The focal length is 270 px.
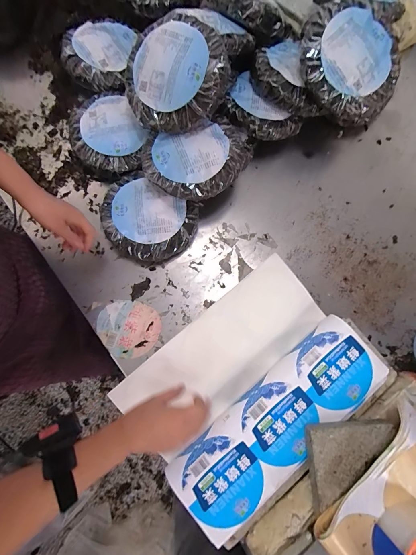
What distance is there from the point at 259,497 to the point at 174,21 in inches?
33.66

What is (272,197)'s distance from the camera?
642 millimetres

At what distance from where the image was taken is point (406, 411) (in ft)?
1.523

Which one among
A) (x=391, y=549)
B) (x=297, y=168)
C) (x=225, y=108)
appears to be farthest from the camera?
(x=297, y=168)

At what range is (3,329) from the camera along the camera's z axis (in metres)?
0.425

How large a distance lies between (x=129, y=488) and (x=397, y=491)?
1055 mm

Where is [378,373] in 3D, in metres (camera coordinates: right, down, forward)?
(0.316, 0.179, 0.509)

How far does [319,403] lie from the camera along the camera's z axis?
0.496 meters

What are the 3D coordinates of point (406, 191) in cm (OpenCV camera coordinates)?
(47.4, -20.5, 65.2)

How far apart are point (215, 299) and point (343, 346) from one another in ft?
0.859

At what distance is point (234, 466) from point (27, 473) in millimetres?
314

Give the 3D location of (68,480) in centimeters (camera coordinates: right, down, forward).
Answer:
(-16.8, 24.5, 33.0)

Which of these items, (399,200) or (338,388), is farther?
(399,200)

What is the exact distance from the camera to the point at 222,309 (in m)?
0.579

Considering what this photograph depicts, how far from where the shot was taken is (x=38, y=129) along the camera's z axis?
0.649 m

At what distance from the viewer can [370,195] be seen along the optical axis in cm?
64.7

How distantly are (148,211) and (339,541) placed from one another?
63.9 cm

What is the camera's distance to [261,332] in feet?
1.866

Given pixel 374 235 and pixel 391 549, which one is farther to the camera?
pixel 374 235

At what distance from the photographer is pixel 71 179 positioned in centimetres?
62.5

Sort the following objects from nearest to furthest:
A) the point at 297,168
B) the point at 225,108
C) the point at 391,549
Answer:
the point at 391,549, the point at 225,108, the point at 297,168

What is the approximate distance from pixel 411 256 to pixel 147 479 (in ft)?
4.040

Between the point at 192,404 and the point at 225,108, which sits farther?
the point at 225,108
